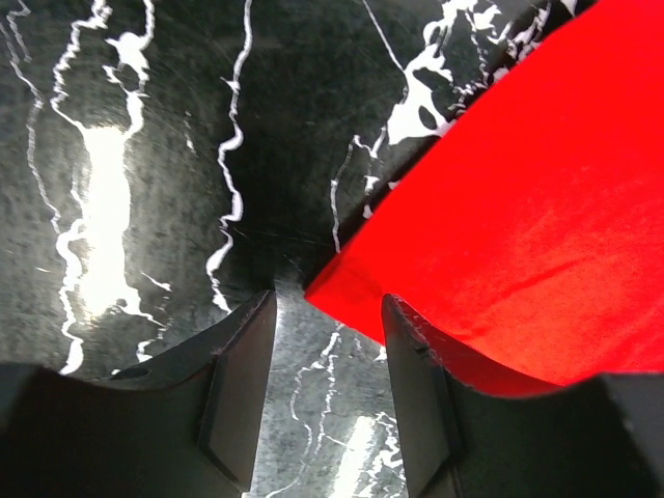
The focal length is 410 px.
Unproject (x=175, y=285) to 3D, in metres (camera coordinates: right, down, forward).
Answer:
(-0.056, 0.012, 0.143)

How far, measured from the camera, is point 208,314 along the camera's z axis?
0.150 meters

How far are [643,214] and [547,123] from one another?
0.065 meters

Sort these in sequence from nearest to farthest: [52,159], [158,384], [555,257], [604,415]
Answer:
1. [604,415]
2. [158,384]
3. [52,159]
4. [555,257]

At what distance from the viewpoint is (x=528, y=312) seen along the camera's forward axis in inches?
6.97

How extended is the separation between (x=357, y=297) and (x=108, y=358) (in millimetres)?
95

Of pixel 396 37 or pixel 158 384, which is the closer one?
pixel 158 384

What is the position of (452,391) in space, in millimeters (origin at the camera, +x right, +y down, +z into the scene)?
(20, 23, 68)

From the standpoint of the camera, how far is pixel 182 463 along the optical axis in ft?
0.214

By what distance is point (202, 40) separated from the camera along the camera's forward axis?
117 mm

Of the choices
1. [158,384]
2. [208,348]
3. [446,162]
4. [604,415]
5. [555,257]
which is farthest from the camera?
[555,257]

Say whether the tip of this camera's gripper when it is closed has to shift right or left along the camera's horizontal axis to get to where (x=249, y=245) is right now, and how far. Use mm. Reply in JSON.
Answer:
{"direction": "left", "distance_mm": 28}

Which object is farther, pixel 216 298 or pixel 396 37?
pixel 216 298

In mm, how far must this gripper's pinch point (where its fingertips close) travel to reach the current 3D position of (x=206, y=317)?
45

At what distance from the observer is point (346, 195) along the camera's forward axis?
0.471ft

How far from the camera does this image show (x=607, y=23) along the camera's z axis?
132 millimetres

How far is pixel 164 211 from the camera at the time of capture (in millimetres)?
132

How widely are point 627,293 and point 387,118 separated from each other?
0.141m

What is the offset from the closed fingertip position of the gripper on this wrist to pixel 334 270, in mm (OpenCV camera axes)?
(2, -13, 2)

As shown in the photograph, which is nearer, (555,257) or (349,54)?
(349,54)

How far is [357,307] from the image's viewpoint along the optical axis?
0.159 meters

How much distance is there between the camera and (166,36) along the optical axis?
0.114 meters

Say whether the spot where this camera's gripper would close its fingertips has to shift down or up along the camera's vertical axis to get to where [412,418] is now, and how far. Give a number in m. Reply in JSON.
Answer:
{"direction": "down", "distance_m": 0.021}

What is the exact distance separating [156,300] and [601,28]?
0.178 m

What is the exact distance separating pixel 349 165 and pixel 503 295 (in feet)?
0.288

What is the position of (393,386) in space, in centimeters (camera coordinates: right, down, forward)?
(1.9, 4.2, 12.6)
